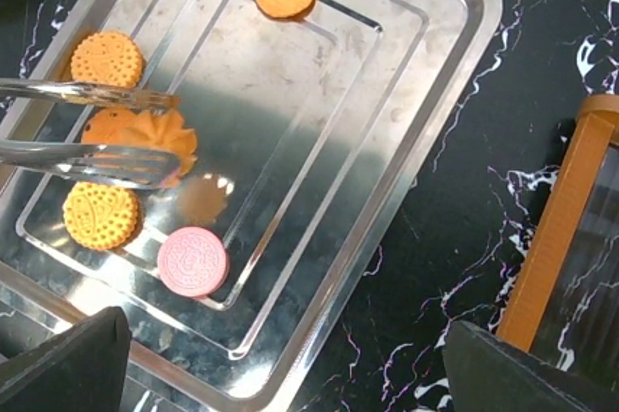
Q: Does hugging the right side of the frame give more or less clearance from the dotted orange cookie at (107, 59) than hugging the left side?
A: more
Q: Compared with the spot now at the image centre, does the flower-shaped cookie at (143, 136) slip out of the picture earlier or later when the camera turns right?
A: earlier
